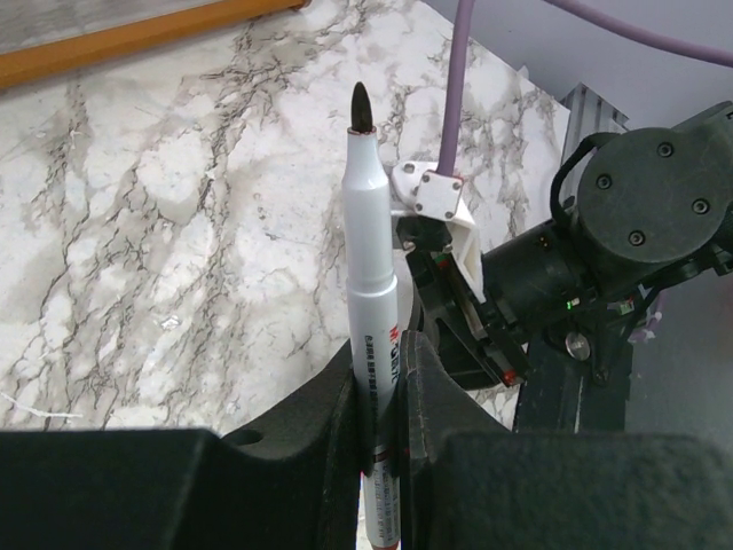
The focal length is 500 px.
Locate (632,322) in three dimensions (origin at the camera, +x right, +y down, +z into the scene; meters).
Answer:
(0.288, 0.051, 0.511)

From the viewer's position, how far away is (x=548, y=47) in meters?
0.638

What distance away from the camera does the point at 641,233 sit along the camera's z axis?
0.629 feet

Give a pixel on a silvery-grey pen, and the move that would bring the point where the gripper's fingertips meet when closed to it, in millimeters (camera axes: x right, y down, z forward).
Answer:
(370,262), offset (-5, -23, -59)

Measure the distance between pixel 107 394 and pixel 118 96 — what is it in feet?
0.728

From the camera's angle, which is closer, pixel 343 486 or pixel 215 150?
pixel 343 486

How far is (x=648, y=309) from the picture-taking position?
1.759 ft

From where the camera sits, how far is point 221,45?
0.447 metres

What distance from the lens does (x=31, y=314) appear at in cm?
30.7

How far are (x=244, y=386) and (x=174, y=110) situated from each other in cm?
22.3

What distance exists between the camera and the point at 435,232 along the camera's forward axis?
229 millimetres

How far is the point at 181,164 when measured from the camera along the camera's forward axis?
1.266 feet

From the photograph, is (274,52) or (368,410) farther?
(274,52)

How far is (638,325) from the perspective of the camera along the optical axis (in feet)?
1.693

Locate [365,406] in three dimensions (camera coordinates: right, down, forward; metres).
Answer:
(0.000, 0.029, 0.109)

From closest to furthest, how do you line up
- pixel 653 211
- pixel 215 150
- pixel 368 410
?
pixel 368 410, pixel 653 211, pixel 215 150

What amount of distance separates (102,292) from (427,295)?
207mm

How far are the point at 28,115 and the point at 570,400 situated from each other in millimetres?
480
